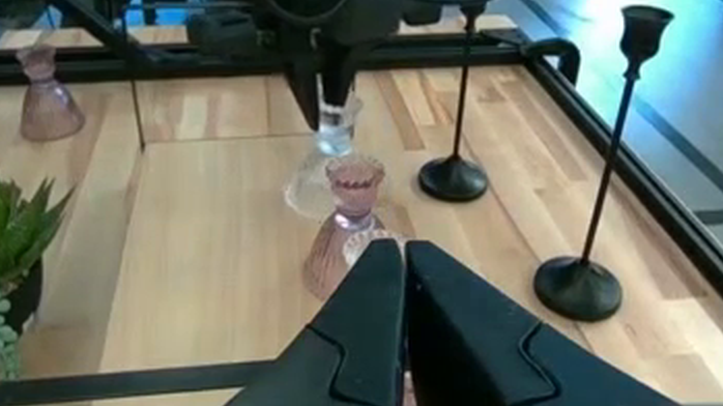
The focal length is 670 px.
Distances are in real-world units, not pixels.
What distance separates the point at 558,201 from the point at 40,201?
0.453 m

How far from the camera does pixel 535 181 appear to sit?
0.683 metres

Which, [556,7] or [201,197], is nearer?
[201,197]

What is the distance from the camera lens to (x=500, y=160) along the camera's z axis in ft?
2.330

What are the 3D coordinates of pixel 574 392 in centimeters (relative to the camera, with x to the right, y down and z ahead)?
(2.0, 1.7, 6.3)

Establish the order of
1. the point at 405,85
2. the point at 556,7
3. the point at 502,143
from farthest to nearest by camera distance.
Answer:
1. the point at 556,7
2. the point at 405,85
3. the point at 502,143

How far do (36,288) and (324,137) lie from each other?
23.5cm

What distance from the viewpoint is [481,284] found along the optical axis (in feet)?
0.291

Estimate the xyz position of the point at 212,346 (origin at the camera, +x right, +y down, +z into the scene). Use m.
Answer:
(-0.096, 0.092, 0.437)

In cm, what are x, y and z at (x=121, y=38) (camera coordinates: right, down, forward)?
(-29.7, -20.4, 81.8)

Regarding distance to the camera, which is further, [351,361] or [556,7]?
[556,7]

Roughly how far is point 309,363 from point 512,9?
357.4 centimetres

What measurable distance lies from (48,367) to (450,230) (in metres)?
0.342

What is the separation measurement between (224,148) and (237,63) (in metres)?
0.256

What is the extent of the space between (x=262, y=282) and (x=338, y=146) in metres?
0.119

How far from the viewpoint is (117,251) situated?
1.892ft

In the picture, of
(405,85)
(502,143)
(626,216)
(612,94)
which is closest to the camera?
(626,216)

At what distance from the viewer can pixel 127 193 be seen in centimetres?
64.5

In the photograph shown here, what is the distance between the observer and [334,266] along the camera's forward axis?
1.544 feet

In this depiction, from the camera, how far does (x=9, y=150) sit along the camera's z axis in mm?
700

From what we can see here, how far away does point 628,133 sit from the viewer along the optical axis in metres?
2.488

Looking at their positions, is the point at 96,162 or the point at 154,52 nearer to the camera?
the point at 96,162

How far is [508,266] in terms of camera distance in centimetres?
57.7
